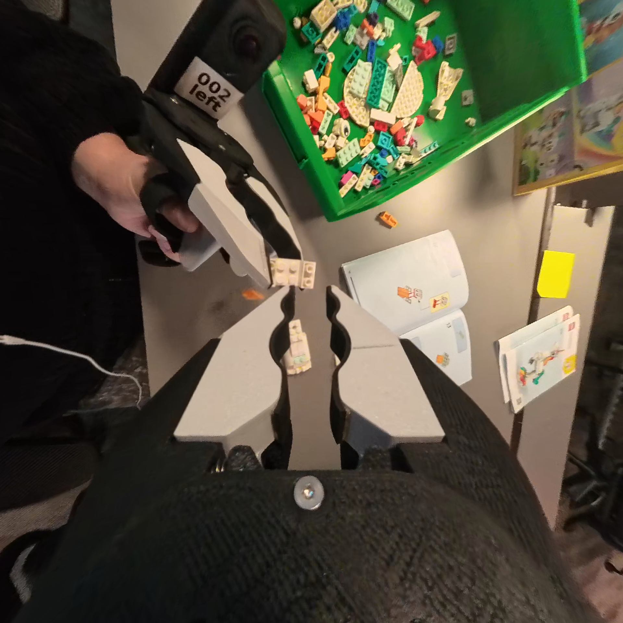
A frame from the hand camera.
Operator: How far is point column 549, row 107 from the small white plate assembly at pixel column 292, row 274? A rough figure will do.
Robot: Best guess: 0.44 m.
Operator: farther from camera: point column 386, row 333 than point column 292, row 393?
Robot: no
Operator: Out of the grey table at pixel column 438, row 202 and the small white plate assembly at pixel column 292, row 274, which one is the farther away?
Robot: The grey table.
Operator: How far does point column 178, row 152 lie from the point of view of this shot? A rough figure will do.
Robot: Depth: 0.14 m.
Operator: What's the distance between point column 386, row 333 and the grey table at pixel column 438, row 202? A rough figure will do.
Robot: That's roughly 0.34 m.
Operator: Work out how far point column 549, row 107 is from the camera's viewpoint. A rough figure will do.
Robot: Approximately 0.34 m.
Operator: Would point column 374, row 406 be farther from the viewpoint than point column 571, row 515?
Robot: no
